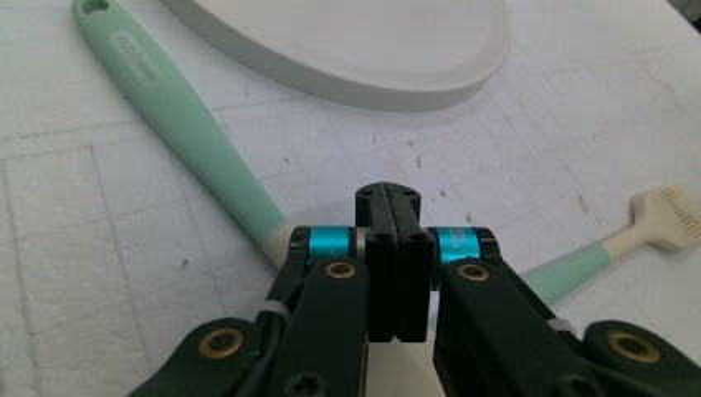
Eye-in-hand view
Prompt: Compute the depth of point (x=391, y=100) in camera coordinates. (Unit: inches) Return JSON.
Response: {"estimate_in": 5.9}

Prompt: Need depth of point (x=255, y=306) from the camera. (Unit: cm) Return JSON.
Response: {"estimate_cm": 10.1}

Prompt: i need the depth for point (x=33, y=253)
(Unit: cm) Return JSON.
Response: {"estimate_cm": 8.8}

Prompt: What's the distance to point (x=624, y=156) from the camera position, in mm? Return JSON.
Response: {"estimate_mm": 211}

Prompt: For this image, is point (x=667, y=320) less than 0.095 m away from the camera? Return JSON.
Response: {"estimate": false}

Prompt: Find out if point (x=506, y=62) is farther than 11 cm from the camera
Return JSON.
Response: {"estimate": true}

